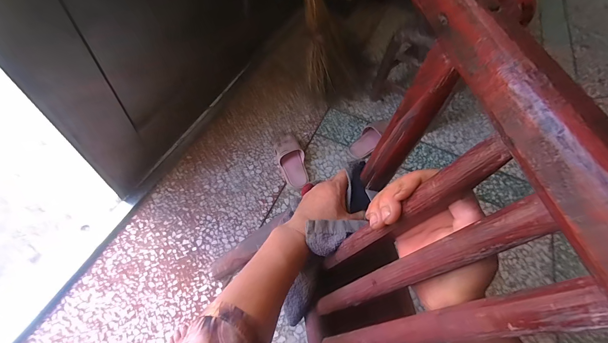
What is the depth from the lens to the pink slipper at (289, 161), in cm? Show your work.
Edge pixels: (283, 135), (300, 188)
Physical span across the line of sight ≈ 18.2 cm
Span in pixels = √((300 - 283)² + (188 - 135)²) = 56 px
Focal length ≈ 290 px
Distance from the camera = focal length × physical span / span in pixels = 290 × 18.2 / 56 = 94.2 cm
